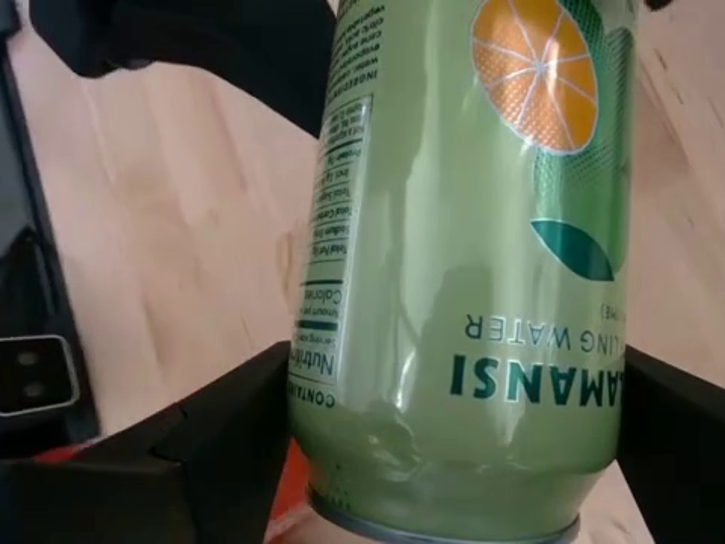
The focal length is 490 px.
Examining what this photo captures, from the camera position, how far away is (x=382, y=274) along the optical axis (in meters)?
0.080

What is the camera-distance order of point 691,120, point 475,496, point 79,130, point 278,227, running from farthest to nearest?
point 79,130
point 278,227
point 691,120
point 475,496

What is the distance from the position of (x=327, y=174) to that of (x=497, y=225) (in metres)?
0.034

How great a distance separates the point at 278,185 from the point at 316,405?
7.43 inches

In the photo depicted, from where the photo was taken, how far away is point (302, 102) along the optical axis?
0.134 metres

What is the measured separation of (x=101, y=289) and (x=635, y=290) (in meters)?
0.287

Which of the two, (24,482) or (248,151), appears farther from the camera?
(248,151)

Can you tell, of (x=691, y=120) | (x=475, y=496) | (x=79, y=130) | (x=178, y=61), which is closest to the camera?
(x=475, y=496)

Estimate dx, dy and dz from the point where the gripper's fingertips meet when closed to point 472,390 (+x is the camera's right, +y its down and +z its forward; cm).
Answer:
(-0.4, -0.1, -3.4)

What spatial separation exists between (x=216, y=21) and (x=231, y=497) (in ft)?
0.368

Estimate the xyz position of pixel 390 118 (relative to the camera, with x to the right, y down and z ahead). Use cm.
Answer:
(0.5, -2.6, 8.4)

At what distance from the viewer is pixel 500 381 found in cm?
7.3

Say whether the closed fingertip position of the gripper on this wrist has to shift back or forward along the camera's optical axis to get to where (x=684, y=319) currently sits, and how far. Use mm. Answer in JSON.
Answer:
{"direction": "forward", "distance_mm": 62}

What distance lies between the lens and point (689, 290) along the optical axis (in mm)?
170

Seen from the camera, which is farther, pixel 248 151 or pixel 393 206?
pixel 248 151

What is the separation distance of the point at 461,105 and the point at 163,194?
0.805ft

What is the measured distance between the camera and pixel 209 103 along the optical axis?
28.1 cm

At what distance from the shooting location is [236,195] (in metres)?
0.266

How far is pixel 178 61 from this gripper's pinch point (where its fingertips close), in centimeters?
10.6

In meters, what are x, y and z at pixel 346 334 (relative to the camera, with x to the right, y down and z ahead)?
(-0.002, 0.010, 0.081)

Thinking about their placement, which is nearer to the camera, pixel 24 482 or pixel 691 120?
pixel 24 482

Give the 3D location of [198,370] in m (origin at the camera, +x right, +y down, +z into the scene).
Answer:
(-0.086, 0.052, 0.267)

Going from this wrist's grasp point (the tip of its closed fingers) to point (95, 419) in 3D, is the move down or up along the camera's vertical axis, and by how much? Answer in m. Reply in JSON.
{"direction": "down", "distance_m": 0.066}

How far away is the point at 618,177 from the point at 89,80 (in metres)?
0.340

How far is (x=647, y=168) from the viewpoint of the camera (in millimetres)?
180

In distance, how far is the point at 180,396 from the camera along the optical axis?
0.889ft

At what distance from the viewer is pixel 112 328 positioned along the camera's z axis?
29.7 cm
